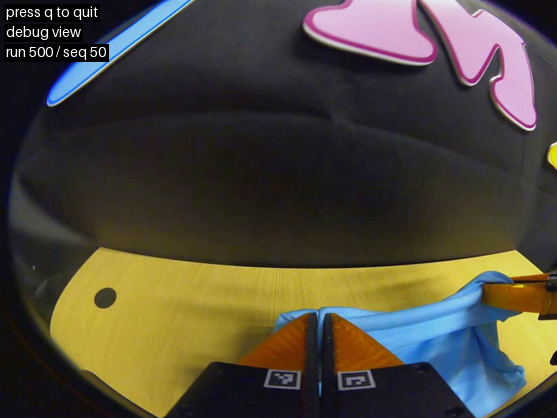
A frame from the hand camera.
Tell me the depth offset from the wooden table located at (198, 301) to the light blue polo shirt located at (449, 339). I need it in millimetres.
-120mm.
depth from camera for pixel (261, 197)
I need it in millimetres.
219mm.
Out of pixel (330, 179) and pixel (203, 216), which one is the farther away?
Pixel (203, 216).
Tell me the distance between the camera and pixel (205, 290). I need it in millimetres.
276mm.
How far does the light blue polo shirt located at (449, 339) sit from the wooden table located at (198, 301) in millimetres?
327mm.
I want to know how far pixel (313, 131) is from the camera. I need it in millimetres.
167mm.
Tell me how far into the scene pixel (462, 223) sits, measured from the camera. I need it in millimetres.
221mm.
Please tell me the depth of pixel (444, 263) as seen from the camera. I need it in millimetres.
298mm.
